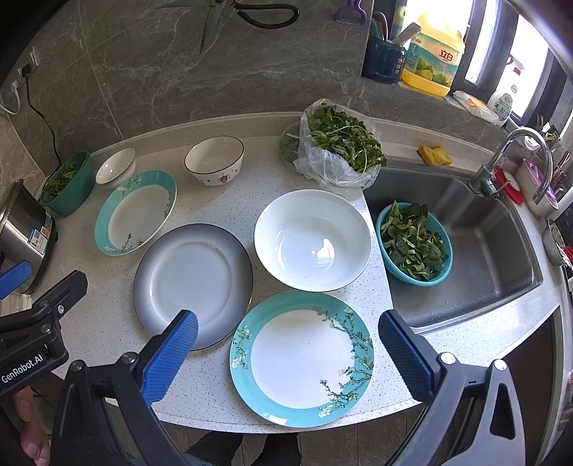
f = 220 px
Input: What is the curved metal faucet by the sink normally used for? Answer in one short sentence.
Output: It is used to run water into the sink.
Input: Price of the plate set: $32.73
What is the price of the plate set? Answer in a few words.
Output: $32.73
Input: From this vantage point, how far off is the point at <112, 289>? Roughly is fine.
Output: ~35 centimetres
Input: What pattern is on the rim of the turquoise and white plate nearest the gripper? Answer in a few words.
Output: Branches with small blossoms
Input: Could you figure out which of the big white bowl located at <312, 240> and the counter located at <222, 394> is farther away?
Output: the big white bowl
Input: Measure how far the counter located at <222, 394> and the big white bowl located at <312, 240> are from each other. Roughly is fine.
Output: ~31 centimetres
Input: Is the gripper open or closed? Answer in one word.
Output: Open
